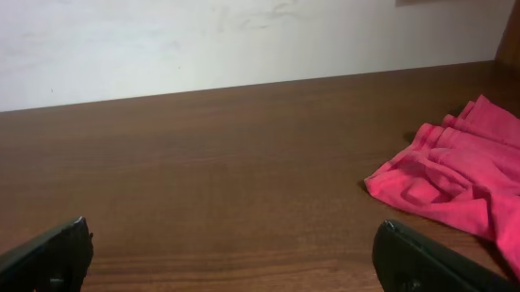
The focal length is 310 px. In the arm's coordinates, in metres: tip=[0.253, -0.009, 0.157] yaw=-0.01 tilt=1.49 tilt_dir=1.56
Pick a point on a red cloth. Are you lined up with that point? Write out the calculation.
Red cloth: pixel (460, 178)
Where the gripper would land if lowered straight down: below the picture
Gap right in the picture ~ 0.222 m
Gap up in the picture ~ 0.181 m
Picture right, in the arm's axes = (cos(yaw), sin(yaw)) = (cos(-0.01), sin(-0.01)) = (1.000, -0.010)
Picture up, in the arm's axes = (-sin(yaw), cos(yaw)) = (0.010, 1.000)
Move = gap right * picture right + gap up * picture up = 0.222 * (1.000, -0.010) + 0.181 * (0.010, 1.000) = (0.224, 0.179) m
Goal = tip + move = (0.253, -0.009) + (0.224, 0.179) = (0.477, 0.170) m
Distance to move = sqrt(0.224**2 + 0.179**2) = 0.287 m
Lined up (within 0.02 m)? 0.287 >= 0.02, so no
